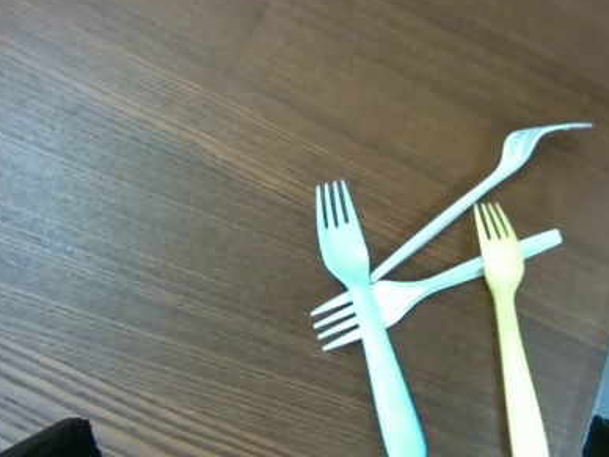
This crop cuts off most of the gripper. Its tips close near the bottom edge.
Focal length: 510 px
Query: Quick check: fingertips to the white fork at pixel 397,294, along the approach axis, how far? A rough figure will do.
Result: Roughly 170 mm.
Query: Quick one: fingertip distance to the yellow fork at pixel 499,241? A rough figure will do.
Result: Approximately 223 mm.
Query: Would the gripper have to move left or right to meet the white fork at pixel 397,294?
Result: From what I can see, right.
